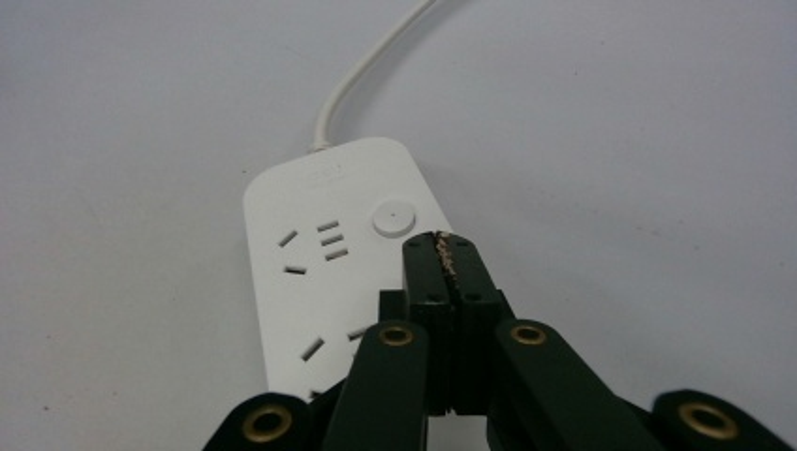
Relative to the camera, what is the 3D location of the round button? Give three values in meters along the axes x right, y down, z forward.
(-0.001, -0.001, 0.138)
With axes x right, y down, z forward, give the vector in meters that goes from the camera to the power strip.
(-0.028, 0.016, 0.132)
